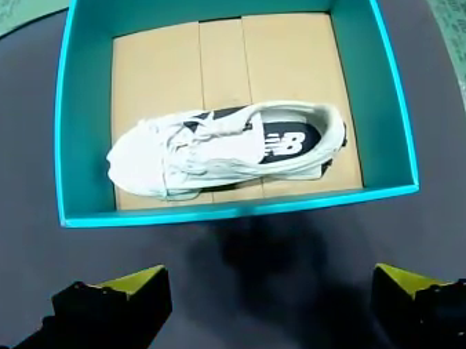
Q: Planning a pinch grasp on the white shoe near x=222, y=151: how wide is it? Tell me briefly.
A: About 7.4 cm, judging by the image.
